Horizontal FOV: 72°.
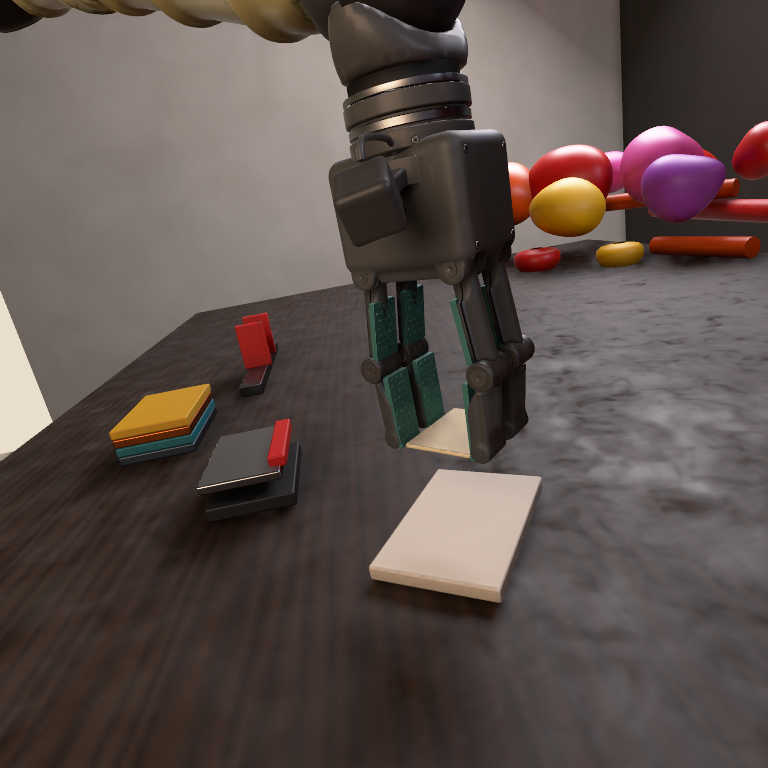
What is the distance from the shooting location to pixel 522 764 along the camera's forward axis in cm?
20.2

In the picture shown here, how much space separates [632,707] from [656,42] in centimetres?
290.1

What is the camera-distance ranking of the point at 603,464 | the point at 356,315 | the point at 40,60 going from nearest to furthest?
the point at 603,464 < the point at 356,315 < the point at 40,60

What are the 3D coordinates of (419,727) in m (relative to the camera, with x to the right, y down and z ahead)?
(0.015, 0.145, 0.223)

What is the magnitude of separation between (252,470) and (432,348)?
0.43 meters

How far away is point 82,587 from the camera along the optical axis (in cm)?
36.1

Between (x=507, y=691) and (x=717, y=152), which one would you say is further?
(x=717, y=152)

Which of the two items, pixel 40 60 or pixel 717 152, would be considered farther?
pixel 40 60

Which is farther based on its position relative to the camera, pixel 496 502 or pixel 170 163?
pixel 170 163

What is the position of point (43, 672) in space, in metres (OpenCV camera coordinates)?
(-0.188, 0.159, 0.292)

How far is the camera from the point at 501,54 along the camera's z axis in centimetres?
254.7

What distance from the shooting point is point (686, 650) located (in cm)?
23.6

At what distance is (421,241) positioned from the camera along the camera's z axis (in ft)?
0.83

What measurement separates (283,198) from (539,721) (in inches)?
106.02

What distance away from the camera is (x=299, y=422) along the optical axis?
1.932 ft

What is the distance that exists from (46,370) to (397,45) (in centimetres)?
307.1

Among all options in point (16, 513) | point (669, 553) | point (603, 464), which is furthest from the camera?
point (16, 513)

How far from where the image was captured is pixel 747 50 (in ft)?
6.18

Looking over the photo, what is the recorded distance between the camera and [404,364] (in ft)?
1.09

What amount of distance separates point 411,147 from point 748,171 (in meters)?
1.17

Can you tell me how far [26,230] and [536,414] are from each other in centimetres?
286.5

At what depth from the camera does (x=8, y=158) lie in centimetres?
244.4

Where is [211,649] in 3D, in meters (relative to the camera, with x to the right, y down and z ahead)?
(-0.093, 0.144, 0.286)
